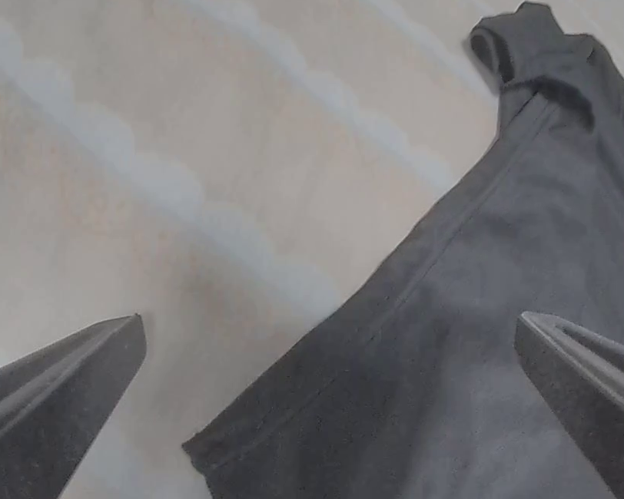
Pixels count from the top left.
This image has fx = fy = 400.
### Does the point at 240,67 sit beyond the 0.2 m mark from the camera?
no

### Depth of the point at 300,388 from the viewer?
0.117 m

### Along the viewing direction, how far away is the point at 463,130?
0.183 m

